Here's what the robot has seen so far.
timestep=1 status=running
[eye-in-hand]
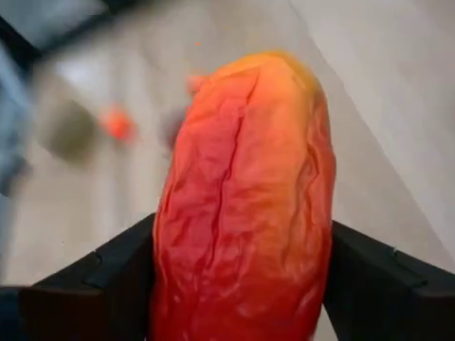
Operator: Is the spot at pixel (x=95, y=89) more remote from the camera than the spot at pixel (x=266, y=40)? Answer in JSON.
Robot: {"value": true}
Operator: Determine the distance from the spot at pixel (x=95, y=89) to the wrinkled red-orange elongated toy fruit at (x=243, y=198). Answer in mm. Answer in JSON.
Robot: {"value_mm": 440}
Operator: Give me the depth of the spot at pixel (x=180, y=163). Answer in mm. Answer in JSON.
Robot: {"value_mm": 85}
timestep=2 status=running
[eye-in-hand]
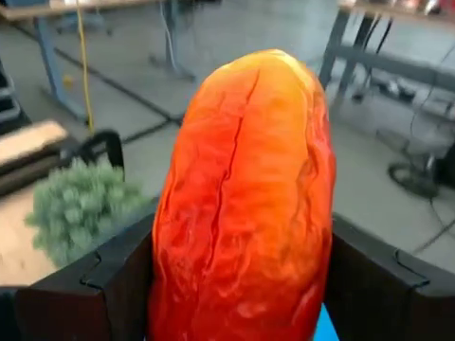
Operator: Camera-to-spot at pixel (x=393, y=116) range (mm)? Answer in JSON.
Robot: {"value_mm": 2741}
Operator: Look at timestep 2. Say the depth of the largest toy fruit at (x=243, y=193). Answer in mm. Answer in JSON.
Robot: {"value_mm": 77}
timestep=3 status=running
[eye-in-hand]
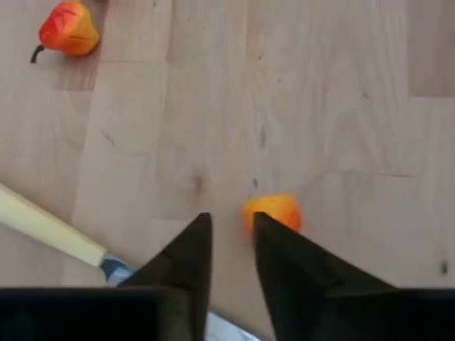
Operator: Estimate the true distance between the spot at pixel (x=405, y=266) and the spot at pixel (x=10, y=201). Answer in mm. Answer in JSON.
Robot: {"value_mm": 213}
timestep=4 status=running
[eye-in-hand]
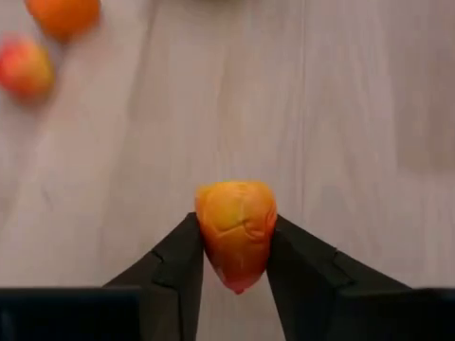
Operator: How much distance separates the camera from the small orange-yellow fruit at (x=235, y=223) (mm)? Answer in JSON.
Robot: {"value_mm": 90}
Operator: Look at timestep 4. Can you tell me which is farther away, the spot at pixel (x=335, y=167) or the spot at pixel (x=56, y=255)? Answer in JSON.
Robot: {"value": "spot at pixel (x=335, y=167)"}
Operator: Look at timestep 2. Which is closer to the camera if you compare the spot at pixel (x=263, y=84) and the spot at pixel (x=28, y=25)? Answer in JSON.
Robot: {"value": "spot at pixel (x=263, y=84)"}
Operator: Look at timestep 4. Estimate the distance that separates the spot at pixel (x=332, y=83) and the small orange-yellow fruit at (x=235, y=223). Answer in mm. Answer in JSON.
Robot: {"value_mm": 122}
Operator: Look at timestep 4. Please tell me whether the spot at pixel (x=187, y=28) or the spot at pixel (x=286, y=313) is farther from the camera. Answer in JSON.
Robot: {"value": "spot at pixel (x=187, y=28)"}
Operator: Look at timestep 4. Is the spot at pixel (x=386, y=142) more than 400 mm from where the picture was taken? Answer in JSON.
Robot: {"value": false}
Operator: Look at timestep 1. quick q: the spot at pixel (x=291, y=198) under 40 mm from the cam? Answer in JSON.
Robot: {"value": false}
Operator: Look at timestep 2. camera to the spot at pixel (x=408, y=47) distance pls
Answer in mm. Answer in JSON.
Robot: {"value_mm": 2797}
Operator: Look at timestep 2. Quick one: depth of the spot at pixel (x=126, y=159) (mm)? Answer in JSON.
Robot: {"value_mm": 1906}
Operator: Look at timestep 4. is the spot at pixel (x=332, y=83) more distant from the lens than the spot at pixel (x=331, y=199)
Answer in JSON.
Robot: {"value": true}
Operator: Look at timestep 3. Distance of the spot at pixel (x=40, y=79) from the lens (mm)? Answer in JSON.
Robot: {"value_mm": 191}
